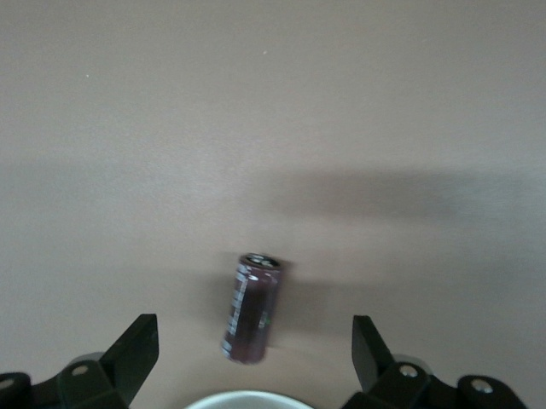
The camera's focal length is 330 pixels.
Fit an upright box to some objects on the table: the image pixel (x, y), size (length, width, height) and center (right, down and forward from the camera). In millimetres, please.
dark purple battery: [258, 278]; [63, 26, 27]; [-12, 65, 210] mm

